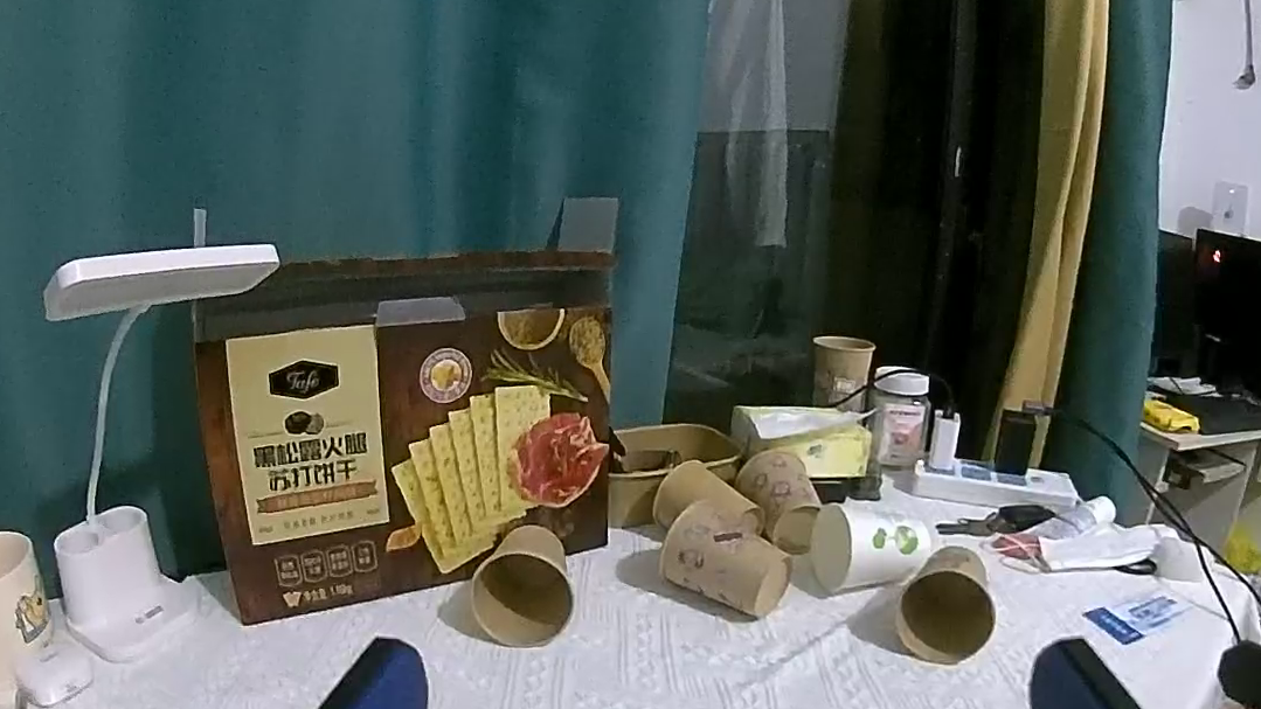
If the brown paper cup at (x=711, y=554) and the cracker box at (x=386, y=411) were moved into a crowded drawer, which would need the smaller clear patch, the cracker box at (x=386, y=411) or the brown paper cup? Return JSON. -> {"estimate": "the brown paper cup"}
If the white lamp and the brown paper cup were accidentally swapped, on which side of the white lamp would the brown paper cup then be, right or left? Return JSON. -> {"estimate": "left"}
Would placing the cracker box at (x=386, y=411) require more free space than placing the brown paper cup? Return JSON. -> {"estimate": "yes"}
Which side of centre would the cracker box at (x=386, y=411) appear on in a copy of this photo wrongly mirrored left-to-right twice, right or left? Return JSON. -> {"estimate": "left"}
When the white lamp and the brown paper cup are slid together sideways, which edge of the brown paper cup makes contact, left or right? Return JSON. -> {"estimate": "left"}
